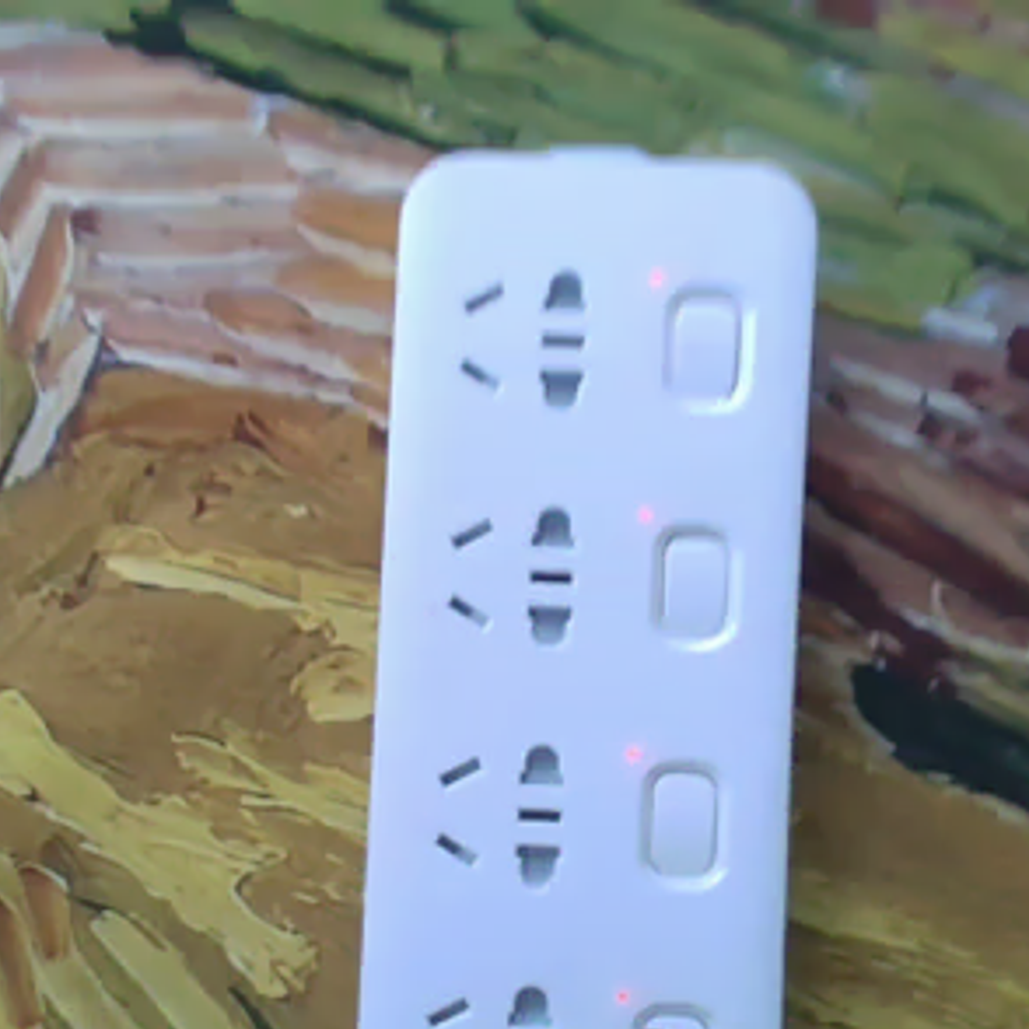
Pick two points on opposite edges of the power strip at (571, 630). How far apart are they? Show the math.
Real span ~ 7.3 cm
Edges: (378, 622), (795, 641)
Span in pixels = sqrt((795 - 378)**2 + (641 - 622)**2) = 417 px
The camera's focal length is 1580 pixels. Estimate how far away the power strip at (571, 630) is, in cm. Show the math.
Depth = focal length * real span / span in pixels = 1580 * 7.3 / 417 = 27.7 cm
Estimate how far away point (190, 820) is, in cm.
30.4
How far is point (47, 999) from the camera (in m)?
0.304
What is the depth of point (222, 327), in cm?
30.7
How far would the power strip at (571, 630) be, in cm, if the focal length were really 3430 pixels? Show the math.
Depth = focal length * real span / span in pixels = 3430 * 7.3 / 417 = 60.0 cm
